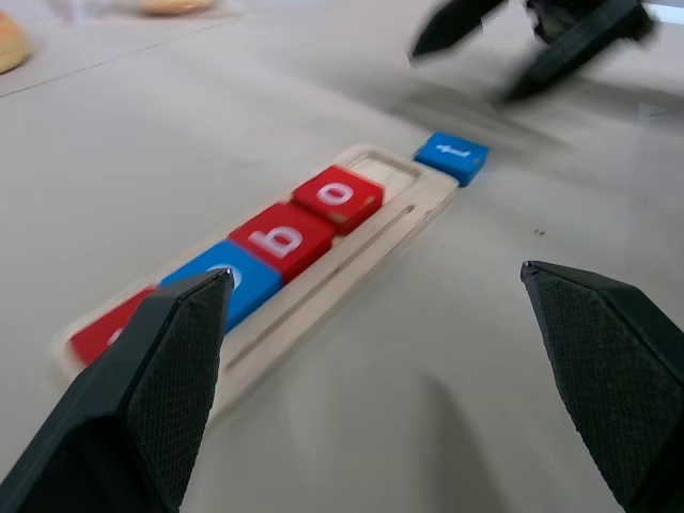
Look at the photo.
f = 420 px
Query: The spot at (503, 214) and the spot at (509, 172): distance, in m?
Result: 0.039 m
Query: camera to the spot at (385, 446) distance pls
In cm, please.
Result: 11.8 cm
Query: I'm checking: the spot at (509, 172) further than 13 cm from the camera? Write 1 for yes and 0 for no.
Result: 1
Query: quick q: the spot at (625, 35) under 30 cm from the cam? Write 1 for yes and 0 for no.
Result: 1
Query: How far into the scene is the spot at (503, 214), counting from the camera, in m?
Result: 0.200 m
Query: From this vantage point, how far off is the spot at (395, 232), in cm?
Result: 18.5 cm
